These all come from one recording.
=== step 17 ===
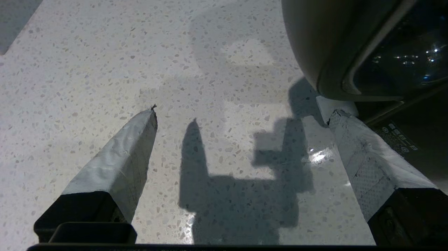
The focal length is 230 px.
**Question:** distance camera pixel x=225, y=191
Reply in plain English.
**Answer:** Looks like 16.6 cm.

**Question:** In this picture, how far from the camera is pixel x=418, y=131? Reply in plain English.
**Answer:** The camera is 10.5 cm from pixel x=418, y=131.

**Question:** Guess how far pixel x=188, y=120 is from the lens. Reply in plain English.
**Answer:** The camera is 18.3 cm from pixel x=188, y=120.

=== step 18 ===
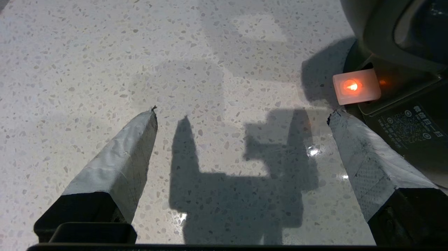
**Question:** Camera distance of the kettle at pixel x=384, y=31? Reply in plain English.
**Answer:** Looks like 7.9 cm.

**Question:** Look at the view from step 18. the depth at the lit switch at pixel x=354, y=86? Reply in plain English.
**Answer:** 12.4 cm, roughly.

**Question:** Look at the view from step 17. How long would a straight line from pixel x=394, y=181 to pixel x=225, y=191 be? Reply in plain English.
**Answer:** My estimate is 11.0 cm.

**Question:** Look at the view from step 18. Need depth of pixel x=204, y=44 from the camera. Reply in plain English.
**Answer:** 18.2 cm, roughly.

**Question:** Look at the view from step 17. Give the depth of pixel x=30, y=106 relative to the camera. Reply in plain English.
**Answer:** Around 19.8 cm.

